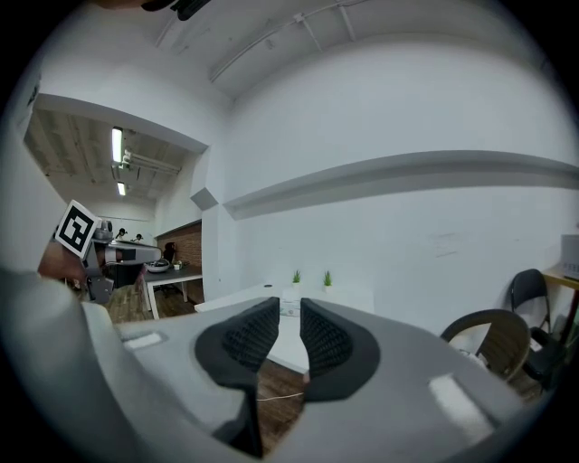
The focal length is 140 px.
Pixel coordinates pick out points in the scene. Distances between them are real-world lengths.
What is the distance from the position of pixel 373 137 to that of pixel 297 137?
508 mm

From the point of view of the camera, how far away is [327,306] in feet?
0.296

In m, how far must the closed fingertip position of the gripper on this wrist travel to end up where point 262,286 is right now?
0.969

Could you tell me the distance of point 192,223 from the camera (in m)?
1.846

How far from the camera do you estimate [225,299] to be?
71.9 cm

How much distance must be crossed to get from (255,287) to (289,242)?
1.393 feet

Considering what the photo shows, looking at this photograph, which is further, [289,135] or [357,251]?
[289,135]

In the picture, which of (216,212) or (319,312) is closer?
(319,312)

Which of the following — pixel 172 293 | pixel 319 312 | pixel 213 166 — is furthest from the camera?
pixel 172 293

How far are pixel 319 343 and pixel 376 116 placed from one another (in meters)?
1.037

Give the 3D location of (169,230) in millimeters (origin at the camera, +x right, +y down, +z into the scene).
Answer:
(-2764, -36, 2515)

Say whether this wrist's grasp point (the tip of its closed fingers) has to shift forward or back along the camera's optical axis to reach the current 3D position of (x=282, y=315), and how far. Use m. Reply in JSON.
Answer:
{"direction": "forward", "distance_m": 0.444}

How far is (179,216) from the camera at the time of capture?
83.80 inches

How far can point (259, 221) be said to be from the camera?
120.0 centimetres

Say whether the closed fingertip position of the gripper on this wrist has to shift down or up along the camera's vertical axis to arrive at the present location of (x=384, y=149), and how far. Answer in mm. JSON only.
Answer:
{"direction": "up", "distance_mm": 487}

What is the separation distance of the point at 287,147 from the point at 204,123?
1.165 meters

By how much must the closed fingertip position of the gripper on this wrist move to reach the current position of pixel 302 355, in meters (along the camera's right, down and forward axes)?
(0.042, 0.304, 0.204)

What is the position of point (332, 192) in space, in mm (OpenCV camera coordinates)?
(282, -267, 877)

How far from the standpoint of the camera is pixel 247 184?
107.6cm

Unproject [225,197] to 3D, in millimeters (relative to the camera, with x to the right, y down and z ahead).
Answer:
(-631, -333, 1233)

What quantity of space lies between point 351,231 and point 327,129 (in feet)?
2.192

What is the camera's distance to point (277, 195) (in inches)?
43.75

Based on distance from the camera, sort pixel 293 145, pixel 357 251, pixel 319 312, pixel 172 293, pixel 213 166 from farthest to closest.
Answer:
pixel 172 293 > pixel 213 166 > pixel 293 145 > pixel 357 251 > pixel 319 312

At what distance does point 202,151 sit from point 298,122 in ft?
3.835

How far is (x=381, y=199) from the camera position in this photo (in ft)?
2.353

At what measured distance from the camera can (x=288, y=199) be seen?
1054 millimetres

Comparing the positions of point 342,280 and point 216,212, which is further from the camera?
point 216,212
